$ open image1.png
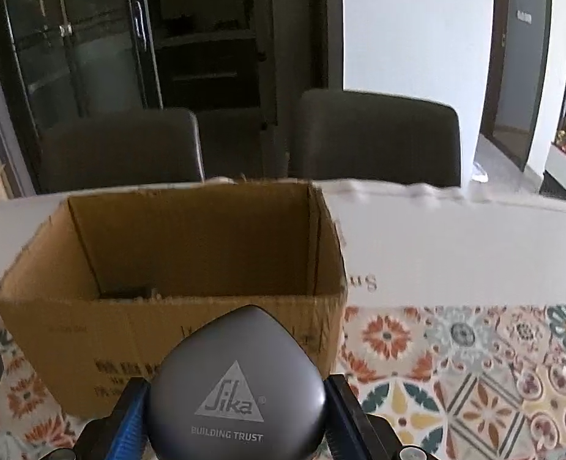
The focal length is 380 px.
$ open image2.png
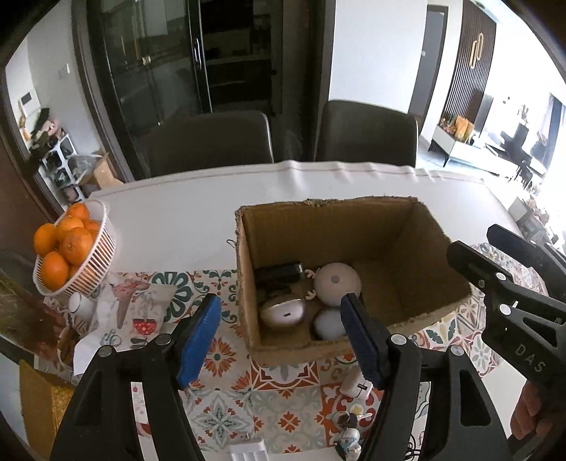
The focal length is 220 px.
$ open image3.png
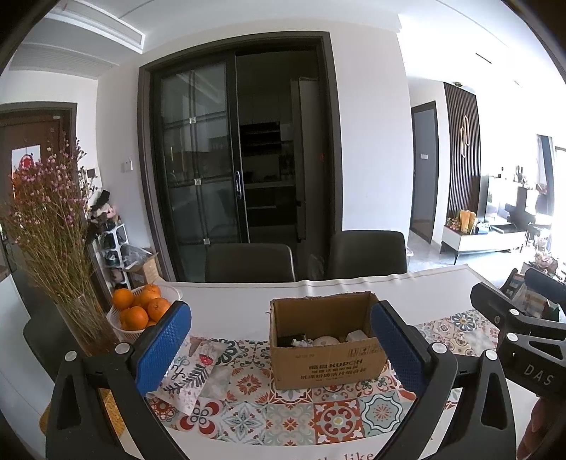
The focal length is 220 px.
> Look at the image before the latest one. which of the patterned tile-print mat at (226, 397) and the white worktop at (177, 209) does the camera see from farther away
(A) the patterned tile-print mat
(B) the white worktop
(B)
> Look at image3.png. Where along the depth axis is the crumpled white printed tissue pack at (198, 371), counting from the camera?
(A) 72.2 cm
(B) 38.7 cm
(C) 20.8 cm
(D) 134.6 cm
(B)
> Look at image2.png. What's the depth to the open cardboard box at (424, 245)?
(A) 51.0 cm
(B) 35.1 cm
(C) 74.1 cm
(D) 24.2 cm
(D)
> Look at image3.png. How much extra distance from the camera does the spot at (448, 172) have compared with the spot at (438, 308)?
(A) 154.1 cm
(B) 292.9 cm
(A)
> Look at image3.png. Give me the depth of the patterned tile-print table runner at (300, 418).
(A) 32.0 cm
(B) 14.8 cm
(A)
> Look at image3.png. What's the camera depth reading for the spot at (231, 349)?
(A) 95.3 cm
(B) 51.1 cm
(B)
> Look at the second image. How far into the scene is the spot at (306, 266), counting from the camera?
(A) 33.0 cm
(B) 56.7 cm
(A)
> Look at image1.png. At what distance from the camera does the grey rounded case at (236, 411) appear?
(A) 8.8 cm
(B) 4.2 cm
(A)
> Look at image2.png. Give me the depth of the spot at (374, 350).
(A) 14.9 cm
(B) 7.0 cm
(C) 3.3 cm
(B)
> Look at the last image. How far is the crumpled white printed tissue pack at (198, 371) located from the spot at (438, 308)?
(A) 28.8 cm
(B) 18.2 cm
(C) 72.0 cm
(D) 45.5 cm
(C)
